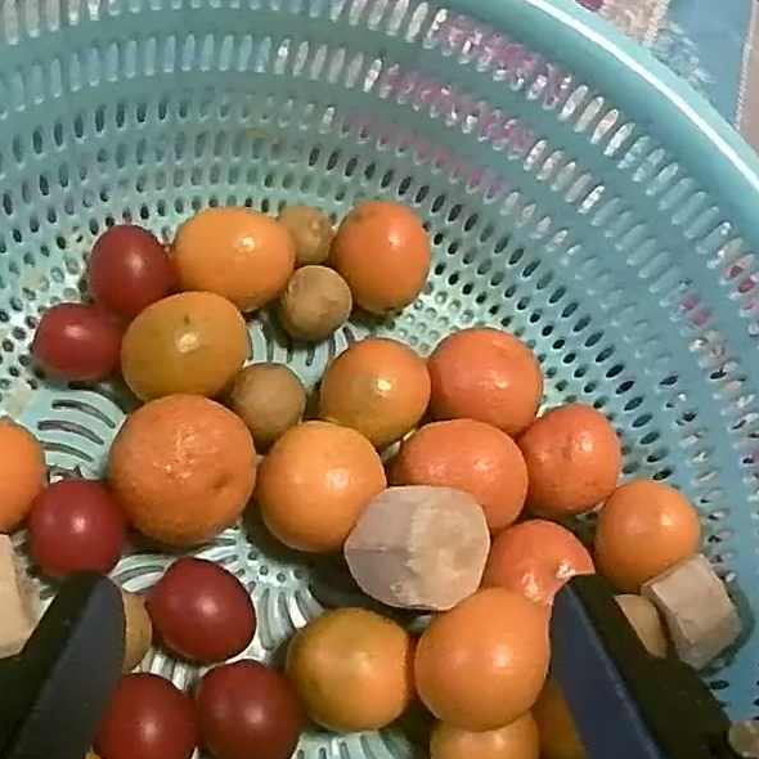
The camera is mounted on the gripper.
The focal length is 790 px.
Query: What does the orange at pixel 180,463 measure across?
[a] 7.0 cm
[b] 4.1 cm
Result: b
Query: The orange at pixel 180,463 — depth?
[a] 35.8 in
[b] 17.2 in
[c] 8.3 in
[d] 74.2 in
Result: c
